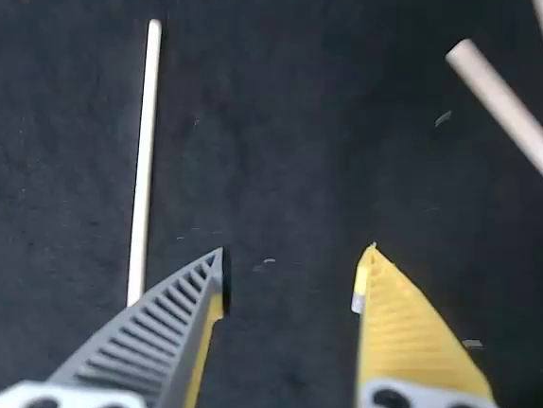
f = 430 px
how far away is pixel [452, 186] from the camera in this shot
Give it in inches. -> About 8.4 in from the camera.
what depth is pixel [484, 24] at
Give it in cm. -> About 19.3 cm from the camera.
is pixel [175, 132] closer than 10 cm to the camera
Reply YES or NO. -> NO
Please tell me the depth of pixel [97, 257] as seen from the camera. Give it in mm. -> 240 mm from the camera.
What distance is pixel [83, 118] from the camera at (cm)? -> About 21.8 cm from the camera.
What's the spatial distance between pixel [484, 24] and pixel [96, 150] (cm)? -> Estimated: 19.4 cm.
